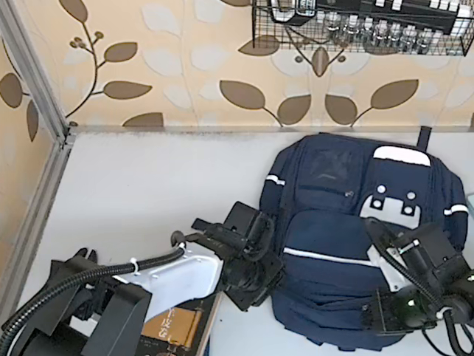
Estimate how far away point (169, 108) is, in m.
1.218
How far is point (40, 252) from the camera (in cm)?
104.0
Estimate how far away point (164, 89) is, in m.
1.187
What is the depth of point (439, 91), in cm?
118.6
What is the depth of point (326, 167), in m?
1.101
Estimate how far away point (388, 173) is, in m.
1.083
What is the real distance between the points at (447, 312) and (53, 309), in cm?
42.9
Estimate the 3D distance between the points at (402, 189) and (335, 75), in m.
0.286
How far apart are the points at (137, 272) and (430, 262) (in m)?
0.362
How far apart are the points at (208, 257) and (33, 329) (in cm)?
22.0
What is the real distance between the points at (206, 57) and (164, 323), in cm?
54.2
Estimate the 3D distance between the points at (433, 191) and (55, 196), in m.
0.771
